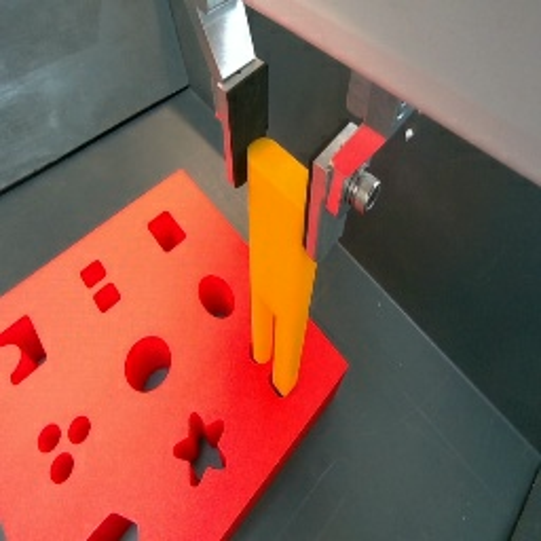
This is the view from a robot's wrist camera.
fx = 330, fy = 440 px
Which has the larger distance to the camera, the spot at pixel (62, 216) or the spot at pixel (254, 396)? Seen from the camera, of the spot at pixel (62, 216) and the spot at pixel (254, 396) the further one is the spot at pixel (62, 216).
Which has the larger distance to the camera, the spot at pixel (49, 413) or the spot at pixel (70, 77)? Seen from the camera, of the spot at pixel (49, 413) and the spot at pixel (70, 77) the further one is the spot at pixel (70, 77).
Which has the larger distance to the camera, the spot at pixel (60, 277) or the spot at pixel (364, 110)? Seen from the camera, of the spot at pixel (60, 277) and the spot at pixel (364, 110) the further one is the spot at pixel (60, 277).
What's the range from the camera to the spot at pixel (189, 339) in centimetres? The estimated depth of the spot at pixel (189, 339) from the camera is 26.7 cm.
How much distance lies between the spot at pixel (62, 216) and the spot at pixel (60, 277), point to point in centimetres? A string stretched from the spot at pixel (62, 216) to the spot at pixel (60, 277) would measure 11.8 cm.
